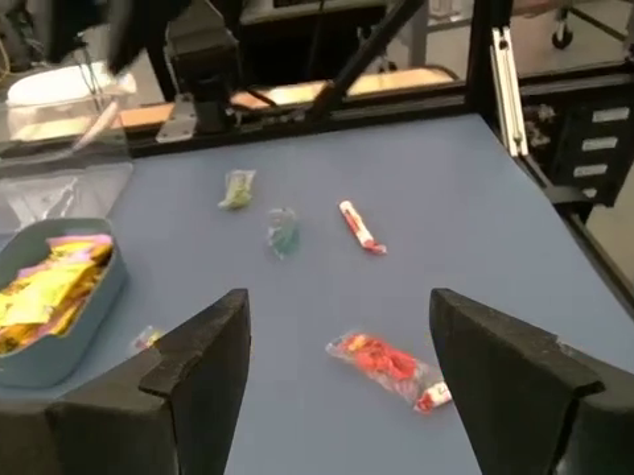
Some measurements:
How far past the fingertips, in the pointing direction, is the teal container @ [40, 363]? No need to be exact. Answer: Around 7 inches forward.
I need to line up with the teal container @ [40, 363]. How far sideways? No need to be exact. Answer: Looks like 8 inches to the left.
